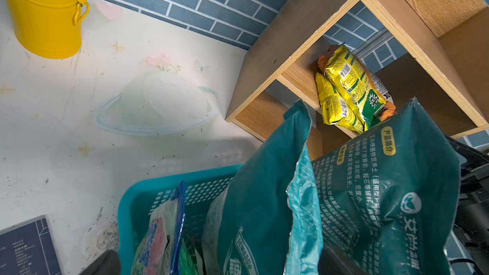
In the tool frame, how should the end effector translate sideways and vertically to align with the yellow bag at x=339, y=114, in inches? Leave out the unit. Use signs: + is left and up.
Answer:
-8.2, -2.0
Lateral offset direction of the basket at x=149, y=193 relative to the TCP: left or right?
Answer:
left
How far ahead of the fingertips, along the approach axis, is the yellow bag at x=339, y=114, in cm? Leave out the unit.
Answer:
27.5
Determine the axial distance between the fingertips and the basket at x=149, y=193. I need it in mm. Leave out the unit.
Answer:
142
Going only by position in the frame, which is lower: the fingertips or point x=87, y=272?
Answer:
point x=87, y=272
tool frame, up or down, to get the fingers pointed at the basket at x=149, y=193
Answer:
down
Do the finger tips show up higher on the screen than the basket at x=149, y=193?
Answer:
no
